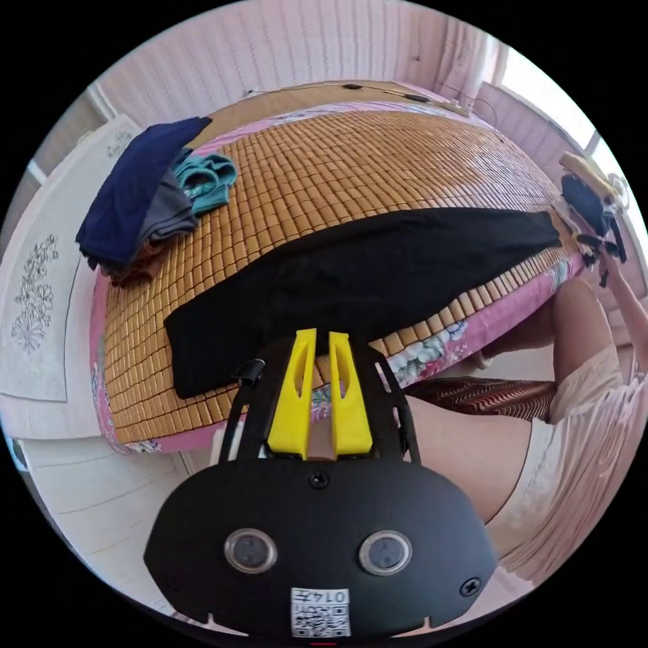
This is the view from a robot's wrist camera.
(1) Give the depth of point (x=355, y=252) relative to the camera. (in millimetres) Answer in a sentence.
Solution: From the viewpoint of this photo, point (x=355, y=252) is 369 millimetres away.
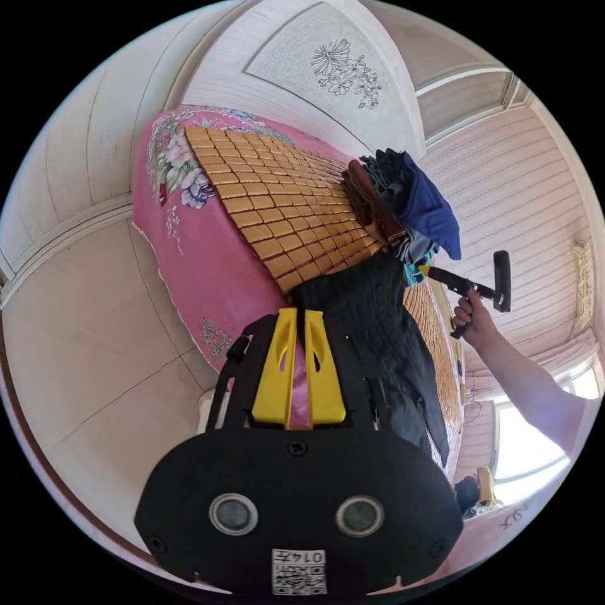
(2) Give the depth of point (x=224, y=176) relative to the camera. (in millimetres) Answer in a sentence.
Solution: From the viewpoint of this photo, point (x=224, y=176) is 256 millimetres away.
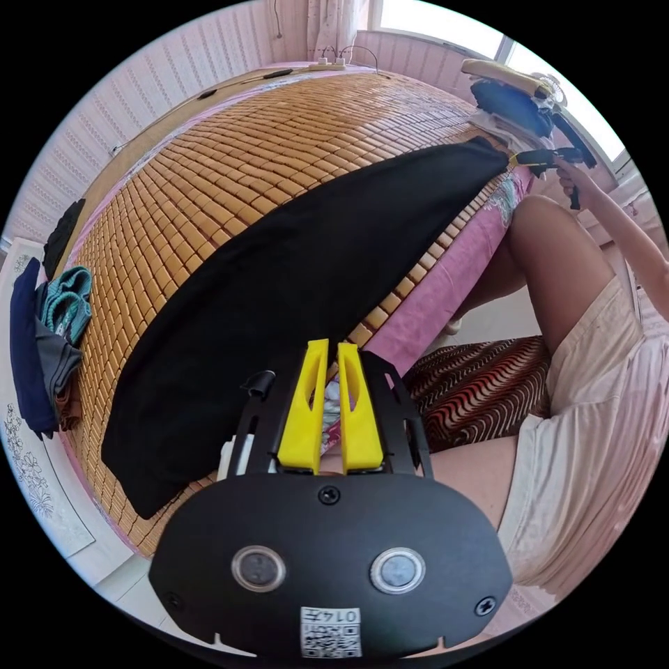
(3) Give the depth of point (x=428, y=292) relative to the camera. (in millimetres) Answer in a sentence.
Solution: From the viewpoint of this photo, point (x=428, y=292) is 292 millimetres away.
